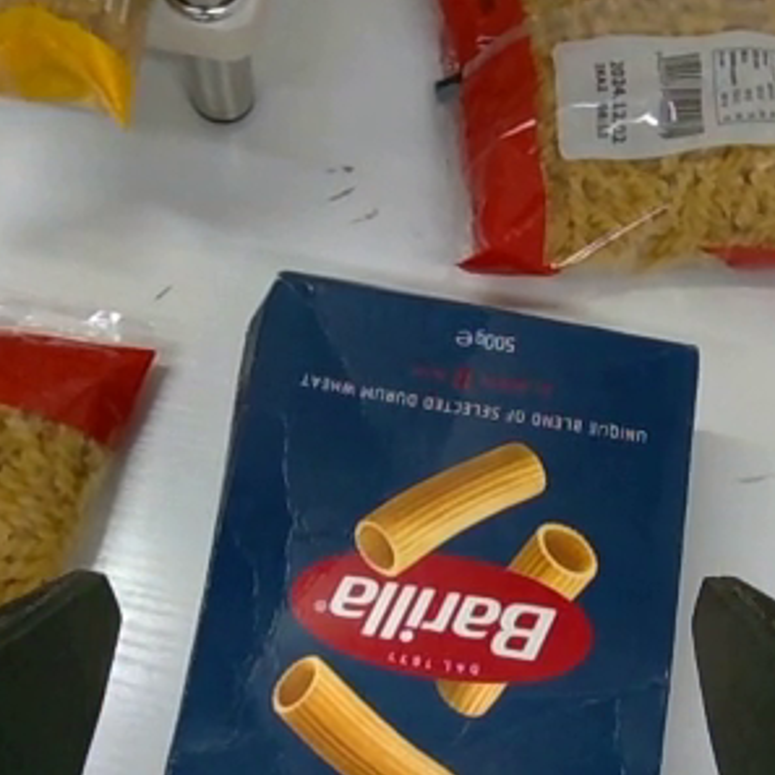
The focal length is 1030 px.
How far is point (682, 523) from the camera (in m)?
0.31
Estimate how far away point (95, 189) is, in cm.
39.8
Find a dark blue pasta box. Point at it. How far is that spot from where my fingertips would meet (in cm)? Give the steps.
Where the fingertips would meet: pixel (400, 596), depth ≈ 14.9 cm
Dark blue pasta box: pixel (429, 682), depth ≈ 29.7 cm
Ahead = object depth - fingertip depth = 29.7 - 14.9 = 14.8 cm
Right of the fingertips ≈ 0.3 cm
Down from the fingertips ≈ 4.4 cm
Distance = √(ahead² + right² + down²) = √(14.8² + 0.3² + 4.4²) = 15.4 cm
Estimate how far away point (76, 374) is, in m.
0.36
